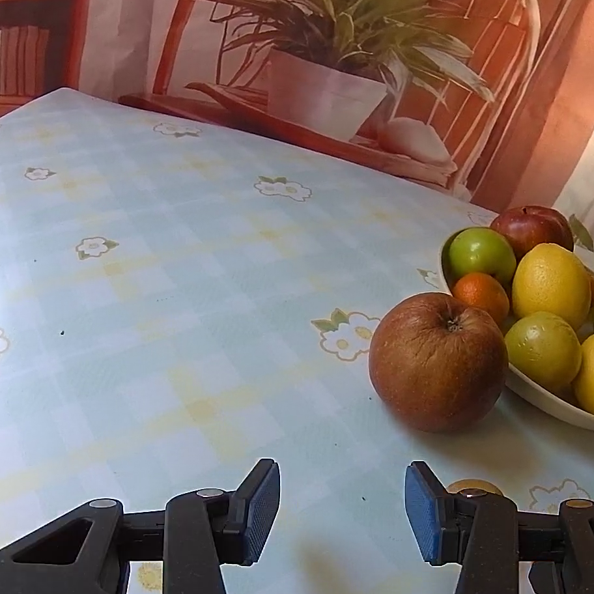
The large brownish-red apple at (x=438, y=360) width? Round it.
About 6 cm.
depth check: the large brownish-red apple at (x=438, y=360) vs the bowl, which is farther
The bowl.
